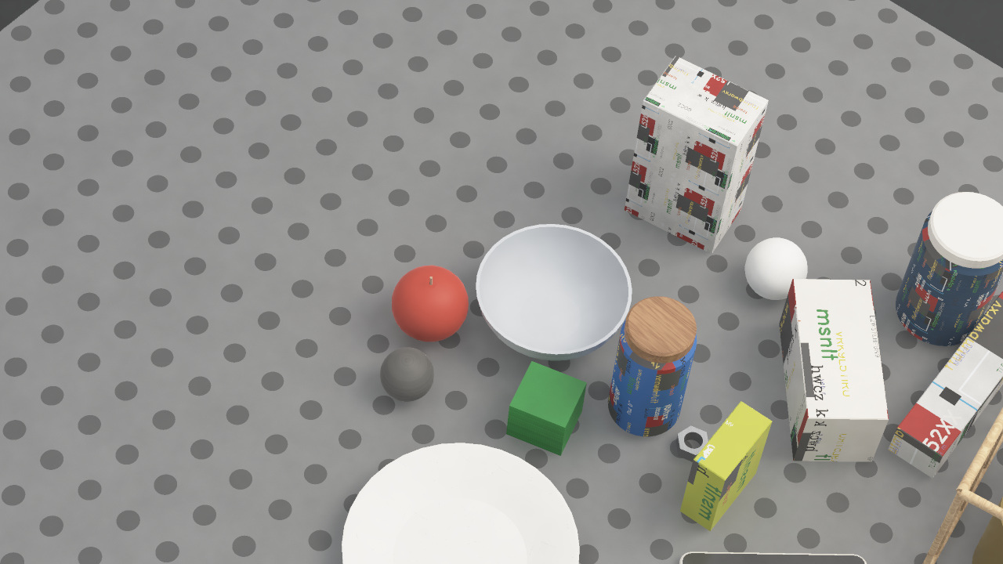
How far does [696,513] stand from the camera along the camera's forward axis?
6.032ft

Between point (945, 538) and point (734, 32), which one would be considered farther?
point (734, 32)

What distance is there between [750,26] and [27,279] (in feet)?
2.475

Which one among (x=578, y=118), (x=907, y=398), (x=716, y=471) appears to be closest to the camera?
(x=716, y=471)

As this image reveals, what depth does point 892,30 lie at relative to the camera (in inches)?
85.50

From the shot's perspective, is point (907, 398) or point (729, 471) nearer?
point (729, 471)

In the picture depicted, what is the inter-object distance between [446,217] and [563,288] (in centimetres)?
13.4

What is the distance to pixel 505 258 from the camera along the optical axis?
1.955m

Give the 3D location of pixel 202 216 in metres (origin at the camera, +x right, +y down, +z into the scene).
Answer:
(-0.277, -0.061, 1.999)

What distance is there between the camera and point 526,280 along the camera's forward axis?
197.0 centimetres

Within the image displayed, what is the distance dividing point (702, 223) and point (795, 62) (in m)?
0.256

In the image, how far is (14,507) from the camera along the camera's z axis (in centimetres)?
182.2

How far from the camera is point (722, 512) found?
72.69 inches

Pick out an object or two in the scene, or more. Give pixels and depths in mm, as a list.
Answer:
- jar (652,366): 1794 mm
- block (545,408): 1848 mm

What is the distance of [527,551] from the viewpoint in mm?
1820

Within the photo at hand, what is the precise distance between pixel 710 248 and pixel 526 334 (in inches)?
7.75

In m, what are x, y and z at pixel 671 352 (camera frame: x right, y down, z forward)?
(0.141, 0.059, 1.782)

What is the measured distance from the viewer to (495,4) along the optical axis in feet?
7.095
